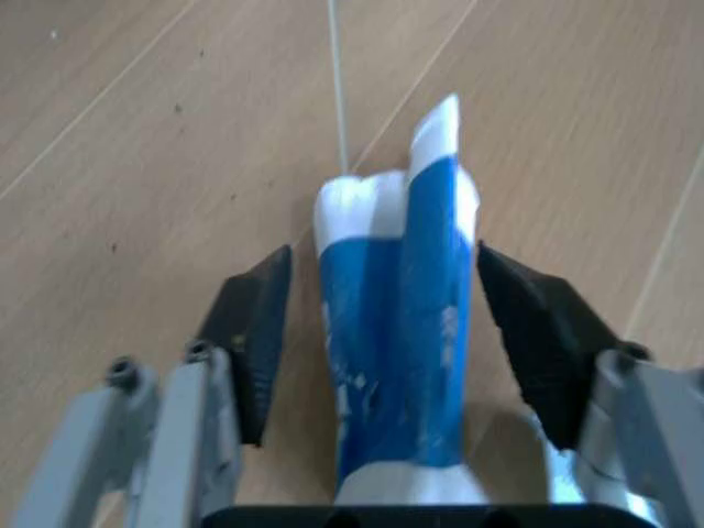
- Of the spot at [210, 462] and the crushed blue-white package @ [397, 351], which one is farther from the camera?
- That's the crushed blue-white package @ [397, 351].
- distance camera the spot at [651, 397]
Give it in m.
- The camera is 0.064 meters from the spot at [651, 397].
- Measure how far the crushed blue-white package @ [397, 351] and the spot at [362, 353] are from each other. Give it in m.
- It comes to 0.017 meters.
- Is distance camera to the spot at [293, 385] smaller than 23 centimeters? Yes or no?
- yes
